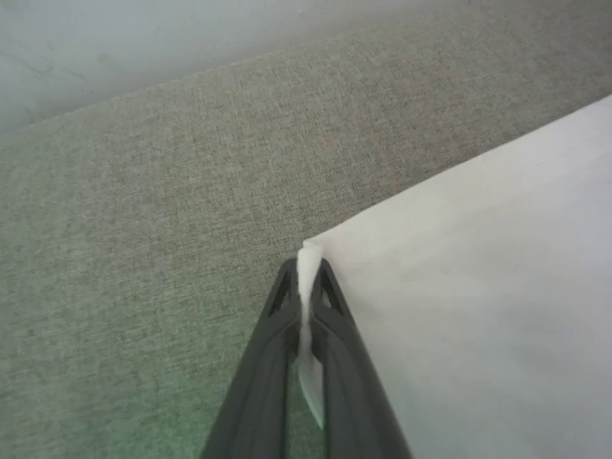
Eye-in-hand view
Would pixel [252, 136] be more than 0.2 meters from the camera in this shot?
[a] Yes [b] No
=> b
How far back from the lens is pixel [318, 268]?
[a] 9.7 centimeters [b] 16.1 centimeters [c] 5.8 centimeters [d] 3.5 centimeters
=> a
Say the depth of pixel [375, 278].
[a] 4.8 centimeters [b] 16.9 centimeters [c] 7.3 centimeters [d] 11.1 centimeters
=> d
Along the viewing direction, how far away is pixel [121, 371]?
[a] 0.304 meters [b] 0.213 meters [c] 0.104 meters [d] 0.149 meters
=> c
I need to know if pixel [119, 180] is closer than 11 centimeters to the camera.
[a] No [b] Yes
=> a
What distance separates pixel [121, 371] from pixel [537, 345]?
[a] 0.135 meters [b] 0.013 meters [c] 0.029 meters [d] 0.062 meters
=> a
